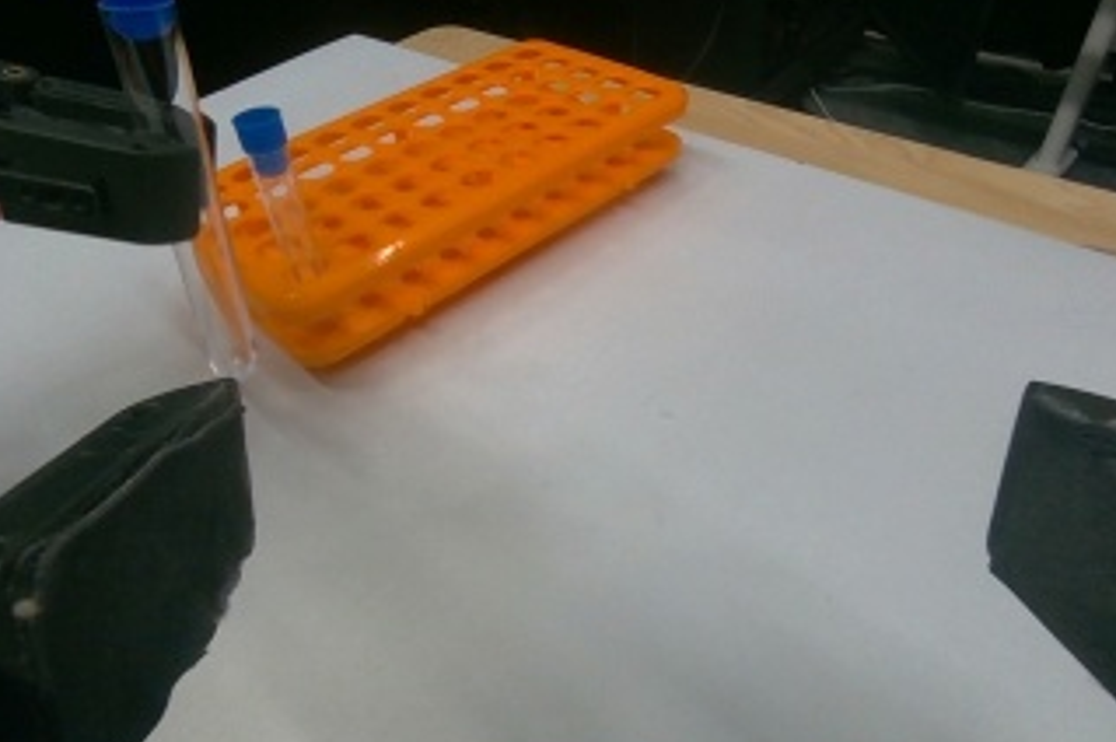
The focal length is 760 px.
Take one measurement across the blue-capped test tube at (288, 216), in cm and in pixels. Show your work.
Physical size ≈ 6.6 cm
Edges: (254, 111), (309, 277)
Size in the image = √((309 − 254)² + (277 − 111)²) = 175 px
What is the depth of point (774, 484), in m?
0.264
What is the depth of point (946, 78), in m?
1.536
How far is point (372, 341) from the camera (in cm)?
31.7
